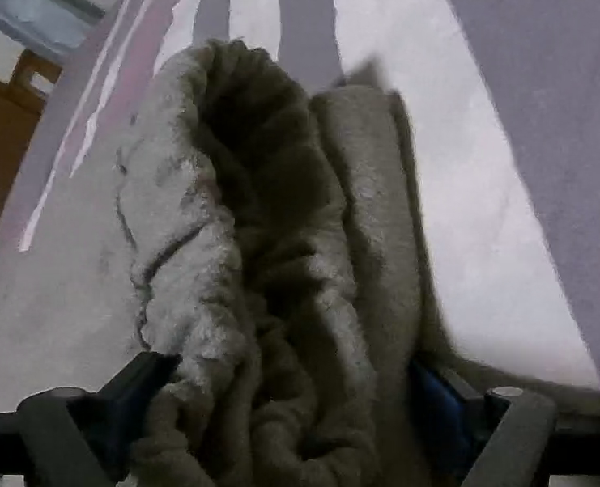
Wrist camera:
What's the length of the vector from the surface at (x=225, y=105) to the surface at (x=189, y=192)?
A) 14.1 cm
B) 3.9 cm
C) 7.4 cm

B)

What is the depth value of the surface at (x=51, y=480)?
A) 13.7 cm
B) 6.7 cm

B)

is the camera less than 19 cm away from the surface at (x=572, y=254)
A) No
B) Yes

B)

